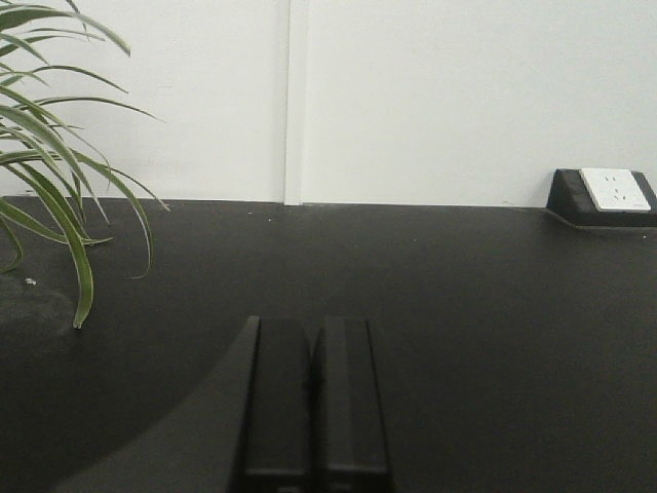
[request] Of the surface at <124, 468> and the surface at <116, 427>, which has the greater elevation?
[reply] the surface at <124, 468>
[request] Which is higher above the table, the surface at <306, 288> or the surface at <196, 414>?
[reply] the surface at <196, 414>
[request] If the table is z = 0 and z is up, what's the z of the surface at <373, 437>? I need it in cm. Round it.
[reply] roughly 19 cm
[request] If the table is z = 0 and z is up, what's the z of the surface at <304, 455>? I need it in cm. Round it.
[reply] roughly 19 cm
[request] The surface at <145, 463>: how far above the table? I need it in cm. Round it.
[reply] roughly 20 cm
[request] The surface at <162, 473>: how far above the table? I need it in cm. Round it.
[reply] roughly 20 cm
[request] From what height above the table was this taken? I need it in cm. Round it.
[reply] roughly 25 cm
